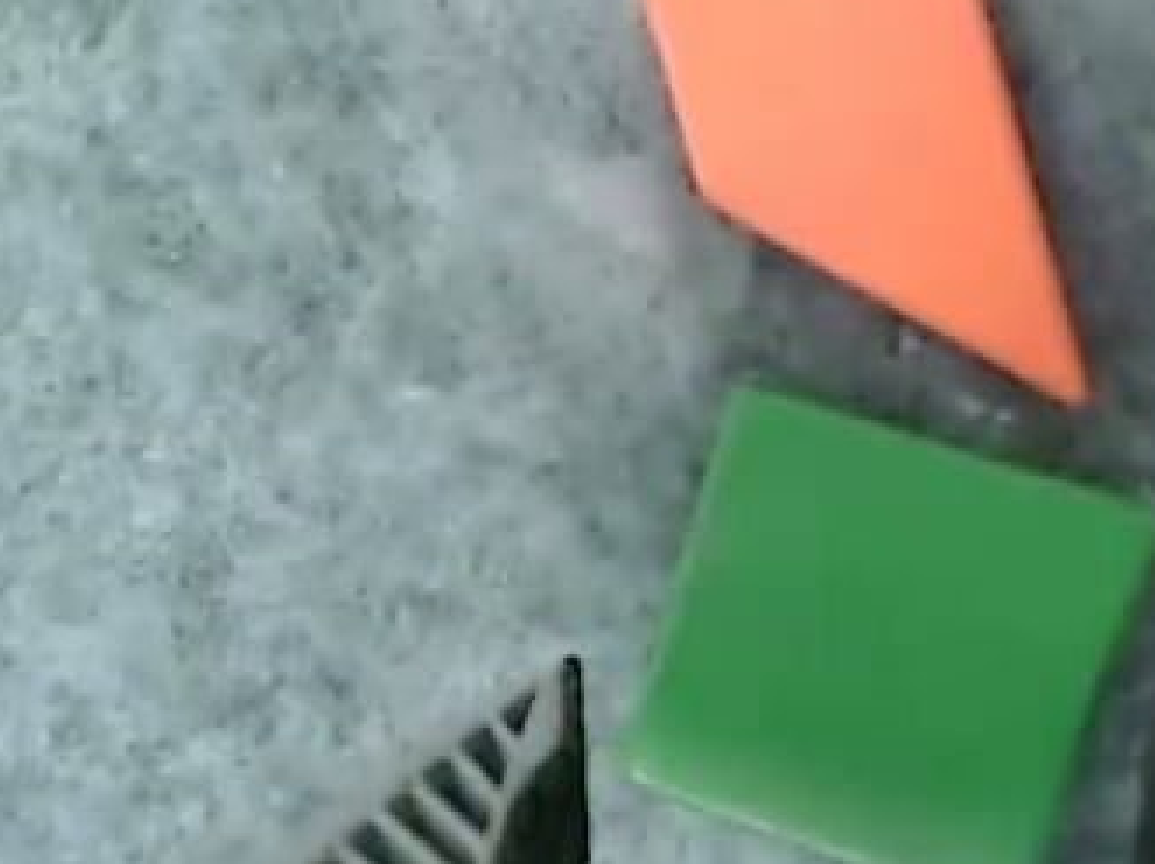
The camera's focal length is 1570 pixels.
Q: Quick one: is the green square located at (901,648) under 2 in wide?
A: yes
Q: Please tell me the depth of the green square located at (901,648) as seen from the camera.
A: 12.6 cm
